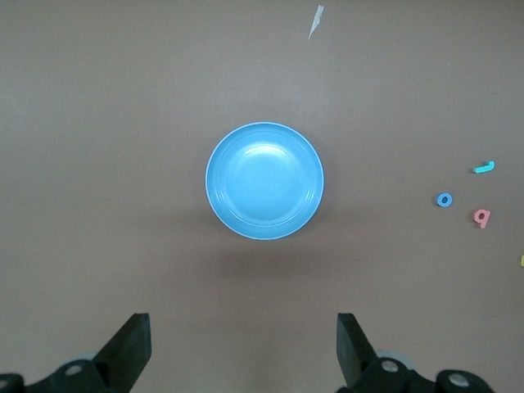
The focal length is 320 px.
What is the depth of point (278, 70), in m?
0.525
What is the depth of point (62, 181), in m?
0.563
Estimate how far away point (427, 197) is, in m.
0.554
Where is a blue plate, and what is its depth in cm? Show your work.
Location: (264, 175)
Endpoints: (205, 180), (322, 180)
Apparent span = 322 - 205 = 117 px
Actual span: about 19.7 cm
Distance = focal length * actual span / apparent span = 320 * 19.7 / 117 = 53.9 cm
